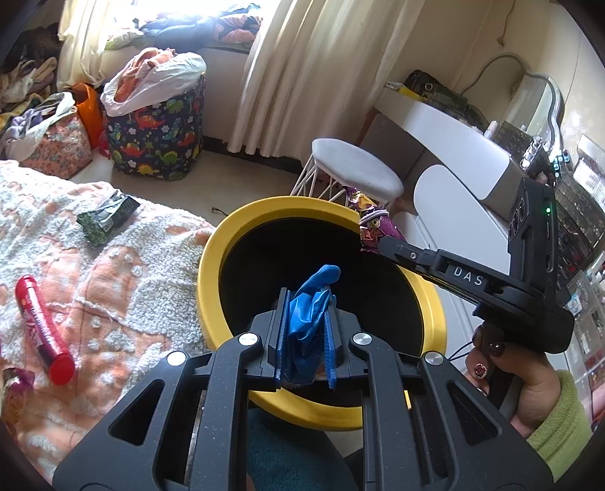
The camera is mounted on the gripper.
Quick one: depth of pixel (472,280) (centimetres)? around 10.9cm
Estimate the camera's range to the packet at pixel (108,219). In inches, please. around 6.6in
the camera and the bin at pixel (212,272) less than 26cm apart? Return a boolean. true
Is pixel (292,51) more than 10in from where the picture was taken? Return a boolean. true
